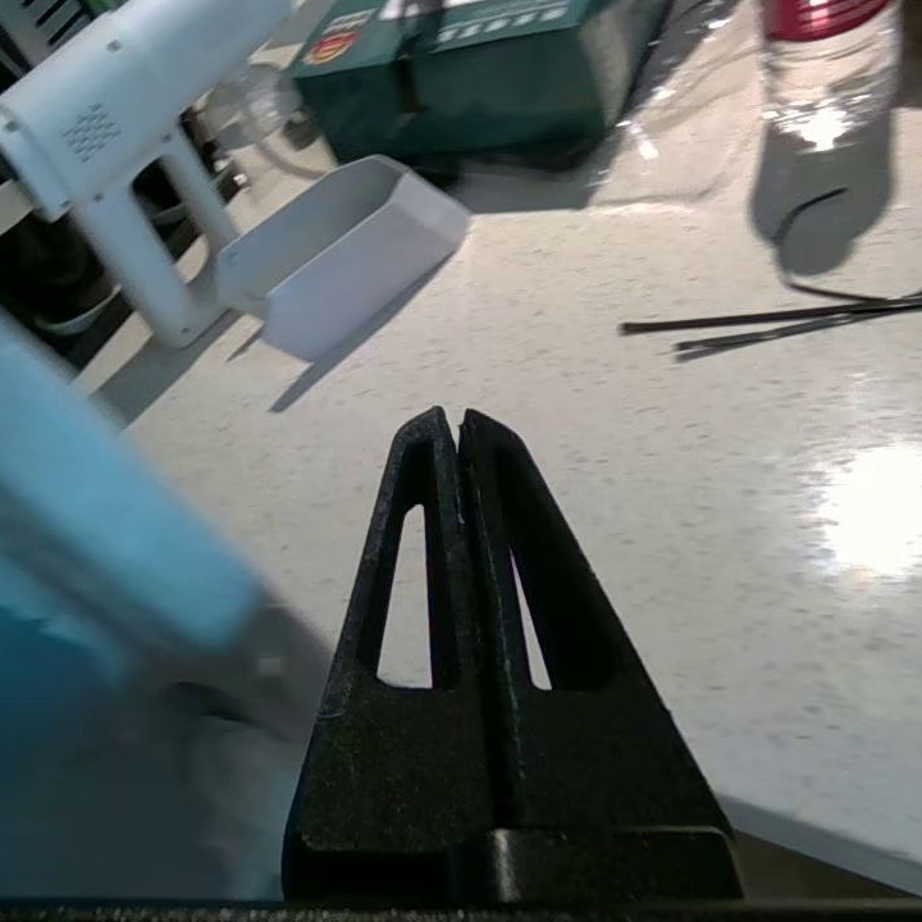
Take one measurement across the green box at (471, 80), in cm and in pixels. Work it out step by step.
Actual span: about 22.6 cm
Endpoints: (295, 80), (631, 80)
Apparent span = 631 - 295 = 336 px
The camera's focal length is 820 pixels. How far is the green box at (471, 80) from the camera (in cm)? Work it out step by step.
Distance = focal length * actual span / apparent span = 820 * 22.6 / 336 = 55.2 cm
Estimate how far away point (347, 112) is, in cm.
57.1
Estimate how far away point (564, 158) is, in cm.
52.8
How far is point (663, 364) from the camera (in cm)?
40.1
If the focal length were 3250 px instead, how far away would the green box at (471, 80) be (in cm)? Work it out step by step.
Distance = focal length * actual span / apparent span = 3250 * 22.6 / 336 = 218.6 cm
